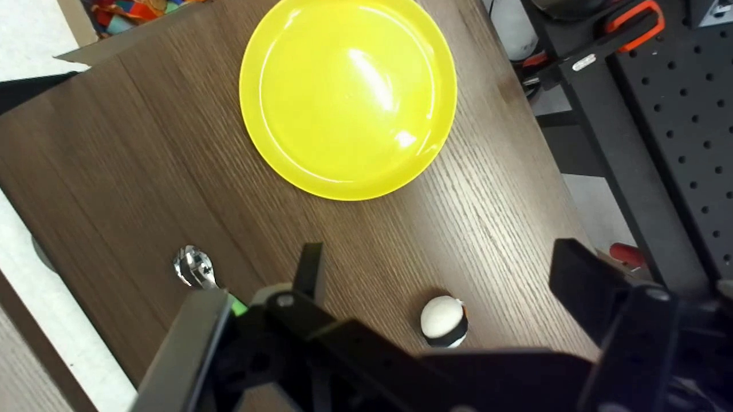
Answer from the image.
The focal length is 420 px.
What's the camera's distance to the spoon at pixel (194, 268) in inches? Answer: 15.1 inches.
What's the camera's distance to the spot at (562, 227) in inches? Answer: 16.4 inches.
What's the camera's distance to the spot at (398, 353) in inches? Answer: 3.4 inches.
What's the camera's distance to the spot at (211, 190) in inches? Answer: 14.9 inches.
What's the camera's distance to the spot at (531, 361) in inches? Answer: 3.7 inches.
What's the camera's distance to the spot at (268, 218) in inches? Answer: 15.2 inches.
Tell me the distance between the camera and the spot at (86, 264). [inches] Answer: 14.9 inches.
